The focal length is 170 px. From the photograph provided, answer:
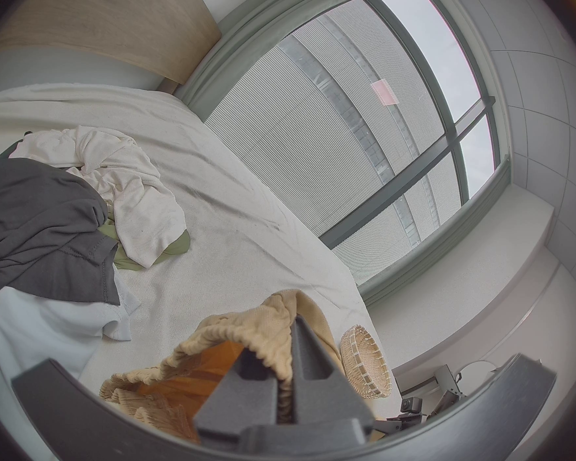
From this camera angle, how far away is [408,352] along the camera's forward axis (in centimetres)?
124.2

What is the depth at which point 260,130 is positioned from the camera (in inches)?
40.49

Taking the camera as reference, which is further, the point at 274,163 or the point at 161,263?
the point at 274,163

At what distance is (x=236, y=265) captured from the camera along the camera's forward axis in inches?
15.11

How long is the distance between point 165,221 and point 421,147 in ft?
6.006

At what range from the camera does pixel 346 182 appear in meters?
1.306

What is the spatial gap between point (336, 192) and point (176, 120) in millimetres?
1185

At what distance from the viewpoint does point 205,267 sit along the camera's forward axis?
1.010 ft

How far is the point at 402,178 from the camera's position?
1.259 meters

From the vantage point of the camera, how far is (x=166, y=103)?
1.868 ft

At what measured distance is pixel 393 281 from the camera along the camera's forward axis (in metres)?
1.618

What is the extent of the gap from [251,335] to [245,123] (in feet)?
4.033

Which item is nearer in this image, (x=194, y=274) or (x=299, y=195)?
(x=194, y=274)

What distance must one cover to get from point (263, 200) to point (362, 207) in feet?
3.127

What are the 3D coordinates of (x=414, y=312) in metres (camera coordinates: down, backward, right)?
(0.863, -1.437, 1.335)

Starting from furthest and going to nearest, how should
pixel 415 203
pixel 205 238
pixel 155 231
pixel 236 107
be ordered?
pixel 415 203 > pixel 236 107 > pixel 205 238 > pixel 155 231

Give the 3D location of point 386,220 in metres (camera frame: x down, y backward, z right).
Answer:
(-0.084, -1.401, 0.885)

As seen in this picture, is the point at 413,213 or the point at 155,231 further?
the point at 413,213

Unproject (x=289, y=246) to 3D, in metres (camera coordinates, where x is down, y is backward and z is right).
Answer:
(0.070, -0.727, 0.008)

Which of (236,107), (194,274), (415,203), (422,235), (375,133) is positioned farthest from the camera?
(422,235)

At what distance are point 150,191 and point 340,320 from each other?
76.3 cm

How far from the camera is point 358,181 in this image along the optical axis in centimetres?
131.2

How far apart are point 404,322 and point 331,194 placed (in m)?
1.531
